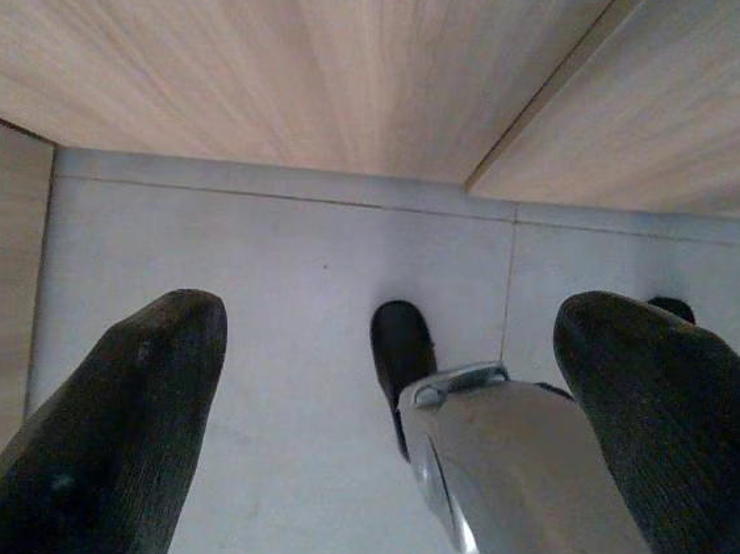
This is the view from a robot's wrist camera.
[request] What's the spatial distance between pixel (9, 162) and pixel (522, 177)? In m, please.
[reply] 0.523 m
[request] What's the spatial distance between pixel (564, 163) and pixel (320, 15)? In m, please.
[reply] 0.262 m
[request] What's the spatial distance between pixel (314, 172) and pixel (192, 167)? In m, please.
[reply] 0.151 m
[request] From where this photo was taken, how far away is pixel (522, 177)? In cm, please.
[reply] 50.8 cm
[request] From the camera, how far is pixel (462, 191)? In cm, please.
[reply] 65.9 cm
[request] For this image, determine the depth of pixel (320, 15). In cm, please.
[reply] 24.9 cm
